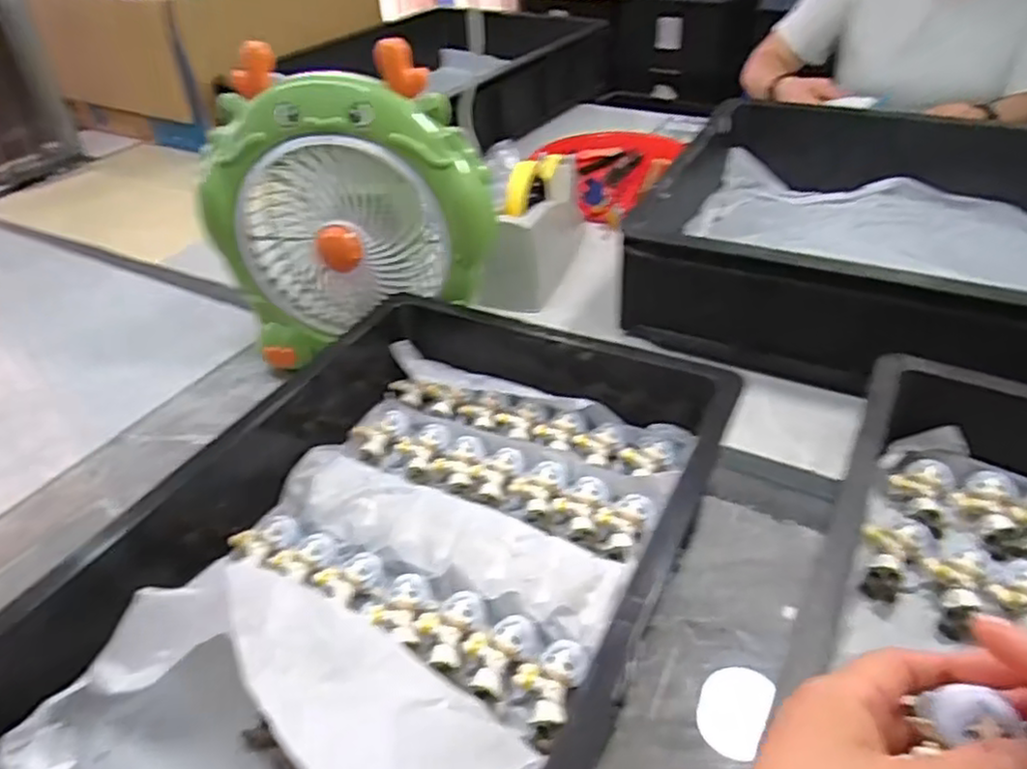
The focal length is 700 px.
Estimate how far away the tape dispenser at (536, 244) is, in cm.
75.8
